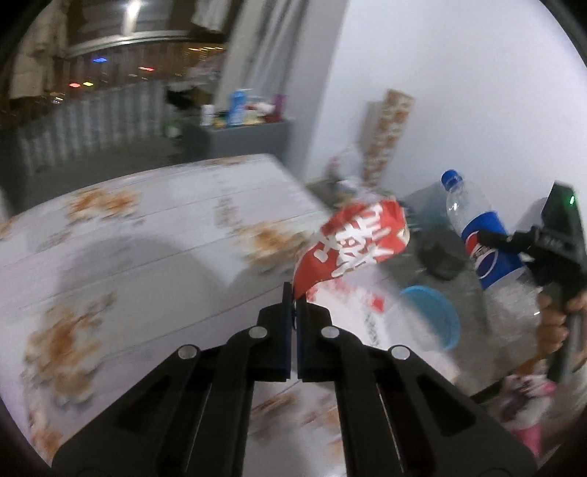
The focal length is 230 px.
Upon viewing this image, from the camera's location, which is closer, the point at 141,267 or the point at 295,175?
the point at 141,267

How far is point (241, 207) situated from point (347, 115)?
1.330m

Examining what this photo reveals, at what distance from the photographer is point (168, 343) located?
17.4 centimetres

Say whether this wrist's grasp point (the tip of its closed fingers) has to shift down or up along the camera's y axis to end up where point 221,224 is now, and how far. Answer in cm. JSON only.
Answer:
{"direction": "up", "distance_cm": 4.9}

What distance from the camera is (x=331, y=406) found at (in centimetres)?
16.0

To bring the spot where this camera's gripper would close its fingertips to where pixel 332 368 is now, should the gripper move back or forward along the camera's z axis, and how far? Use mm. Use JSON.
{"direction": "back", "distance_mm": 66}

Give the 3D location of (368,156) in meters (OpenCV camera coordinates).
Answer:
(0.532, -0.556, 1.497)

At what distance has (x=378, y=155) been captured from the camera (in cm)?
143.9

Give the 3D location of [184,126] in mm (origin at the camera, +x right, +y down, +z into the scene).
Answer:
(-596, -583, 1013)

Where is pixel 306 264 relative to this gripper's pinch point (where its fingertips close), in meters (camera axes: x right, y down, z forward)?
(0.006, -0.019, -0.012)

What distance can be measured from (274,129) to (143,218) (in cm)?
102.6

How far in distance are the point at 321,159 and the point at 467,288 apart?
126.3cm

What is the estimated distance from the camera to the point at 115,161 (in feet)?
4.488

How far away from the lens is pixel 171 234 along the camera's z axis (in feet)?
0.924

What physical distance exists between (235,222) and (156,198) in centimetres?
15.2

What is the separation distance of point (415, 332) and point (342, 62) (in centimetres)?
138.4

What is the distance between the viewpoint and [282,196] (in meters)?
0.411

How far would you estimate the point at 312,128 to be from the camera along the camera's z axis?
50.10 inches

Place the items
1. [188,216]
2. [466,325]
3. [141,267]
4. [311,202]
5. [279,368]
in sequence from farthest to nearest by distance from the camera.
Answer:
[466,325] > [311,202] > [188,216] > [141,267] > [279,368]

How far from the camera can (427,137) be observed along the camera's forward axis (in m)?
1.260

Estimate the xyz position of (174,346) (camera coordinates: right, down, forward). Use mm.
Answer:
(-115, 107, 174)

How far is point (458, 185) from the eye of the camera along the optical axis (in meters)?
0.243

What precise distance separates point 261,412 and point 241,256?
0.616 feet

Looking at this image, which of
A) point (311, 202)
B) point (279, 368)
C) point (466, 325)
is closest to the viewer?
point (279, 368)

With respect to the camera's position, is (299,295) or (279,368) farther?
(299,295)

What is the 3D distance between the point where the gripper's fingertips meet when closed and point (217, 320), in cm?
12.3

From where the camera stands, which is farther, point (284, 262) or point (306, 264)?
point (284, 262)
